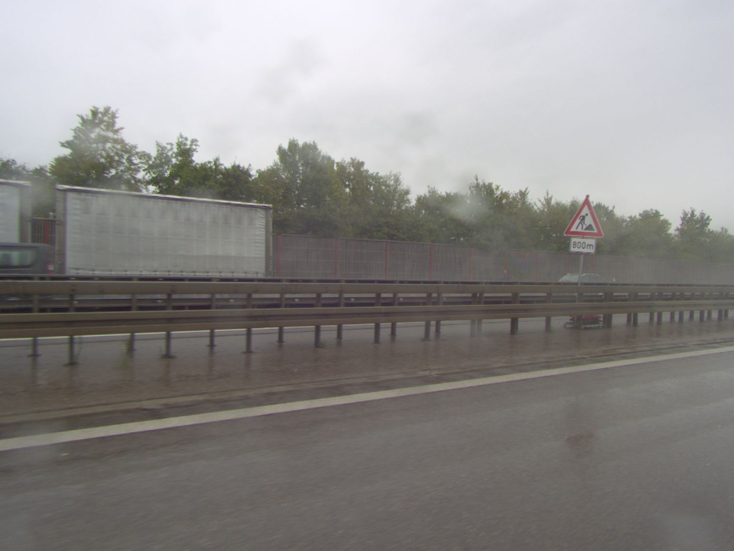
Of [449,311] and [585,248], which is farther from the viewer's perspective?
[585,248]

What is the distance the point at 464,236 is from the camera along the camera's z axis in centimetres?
3895

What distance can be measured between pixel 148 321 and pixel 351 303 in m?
4.52

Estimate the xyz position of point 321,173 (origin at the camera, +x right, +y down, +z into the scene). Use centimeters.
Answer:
(-304, -647, 3162)

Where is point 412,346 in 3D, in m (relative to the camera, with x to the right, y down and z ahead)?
(0.87, 1.30, 9.26)

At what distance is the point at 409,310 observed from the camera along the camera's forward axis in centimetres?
970

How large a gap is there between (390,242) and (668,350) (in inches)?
961

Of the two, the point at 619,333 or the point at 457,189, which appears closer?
the point at 619,333

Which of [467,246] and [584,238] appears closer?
[584,238]

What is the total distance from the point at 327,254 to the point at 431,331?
20489mm

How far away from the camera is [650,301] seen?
1240 centimetres

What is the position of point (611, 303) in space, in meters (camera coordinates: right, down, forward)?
(6.53, 0.72, 13.10)

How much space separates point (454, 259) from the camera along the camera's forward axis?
37.1 m

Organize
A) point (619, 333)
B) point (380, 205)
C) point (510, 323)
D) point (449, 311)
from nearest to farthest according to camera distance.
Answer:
1. point (449, 311)
2. point (510, 323)
3. point (619, 333)
4. point (380, 205)

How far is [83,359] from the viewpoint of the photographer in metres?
6.86

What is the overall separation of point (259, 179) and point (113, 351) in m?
26.6

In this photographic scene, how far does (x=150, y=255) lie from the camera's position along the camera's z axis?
57.4 feet

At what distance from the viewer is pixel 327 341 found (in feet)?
30.1

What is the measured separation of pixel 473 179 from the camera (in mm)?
42690

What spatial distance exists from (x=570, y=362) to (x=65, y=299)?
843cm

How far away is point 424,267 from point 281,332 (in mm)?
26839

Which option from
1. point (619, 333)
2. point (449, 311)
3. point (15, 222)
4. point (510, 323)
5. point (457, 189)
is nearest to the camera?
point (449, 311)

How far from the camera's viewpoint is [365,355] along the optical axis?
8.18 m
